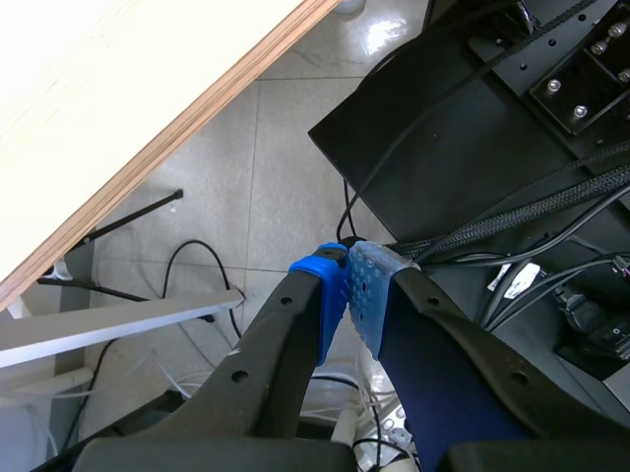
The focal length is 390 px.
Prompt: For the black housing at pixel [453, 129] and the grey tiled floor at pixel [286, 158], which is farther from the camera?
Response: The grey tiled floor

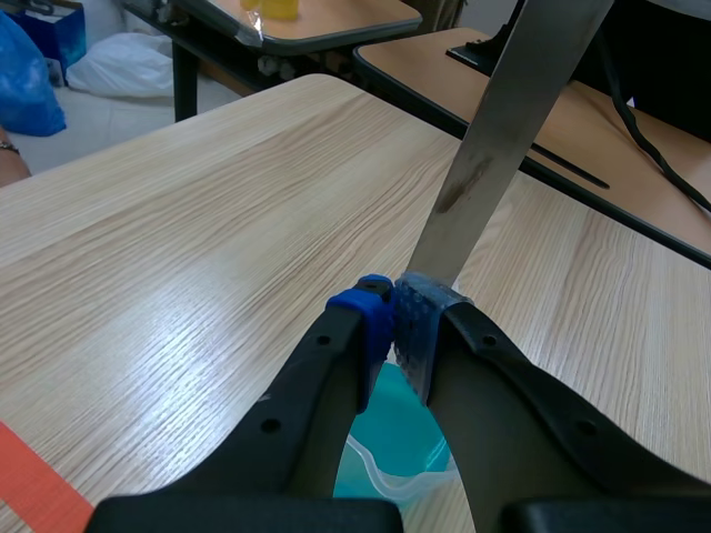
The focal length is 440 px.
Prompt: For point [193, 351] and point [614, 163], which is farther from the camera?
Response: Point [614, 163]

